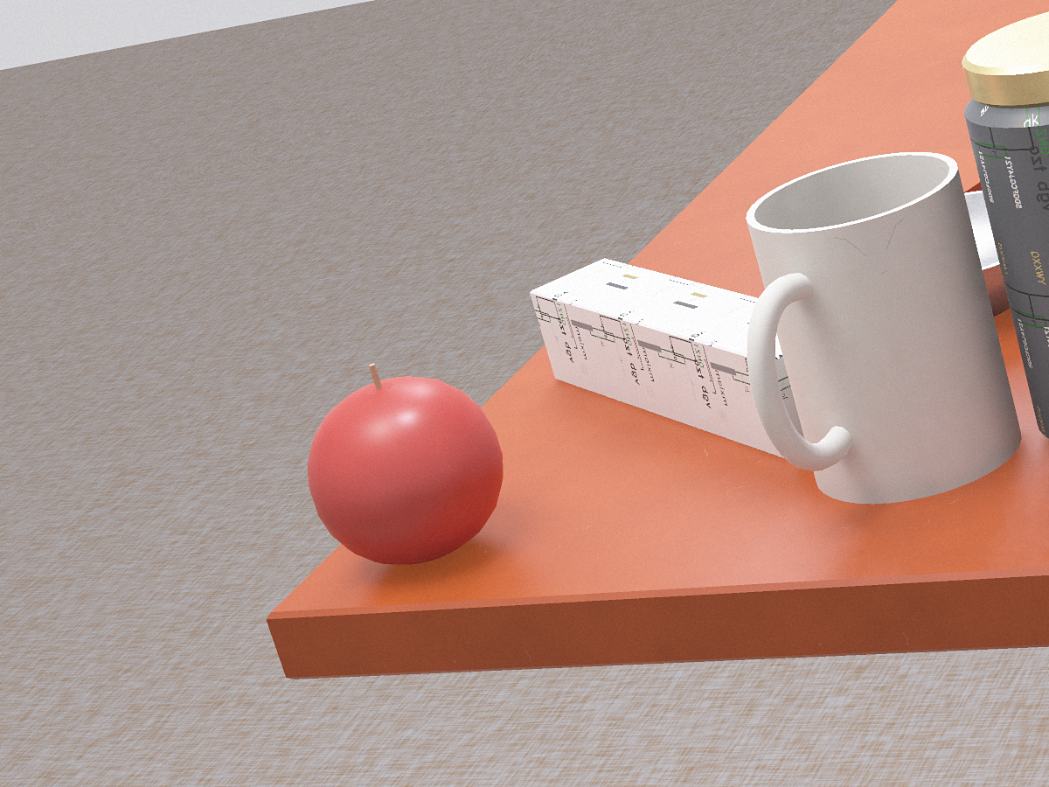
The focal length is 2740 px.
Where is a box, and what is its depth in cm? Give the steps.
Location: (658, 346)
Opposite edges: (644, 409), (689, 281)
Apparent size = sqrt((689 - 644)**2 + (409 - 281)**2) = 136 px
Actual size ~ 5.8 cm
Distance = focal length * actual size / apparent size = 2740 * 5.8 / 136 = 116.9 cm
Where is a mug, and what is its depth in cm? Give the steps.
Location: (878, 330)
Opposite edges: (828, 167), (907, 500)
Apparent size = sqrt((907 - 828)**2 + (500 - 167)**2) = 342 px
Actual size ~ 13.2 cm
Distance = focal length * actual size / apparent size = 2740 * 13.2 / 342 = 105.8 cm
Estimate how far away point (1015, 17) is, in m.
1.596
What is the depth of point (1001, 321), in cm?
113.9
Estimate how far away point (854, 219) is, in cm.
103.7
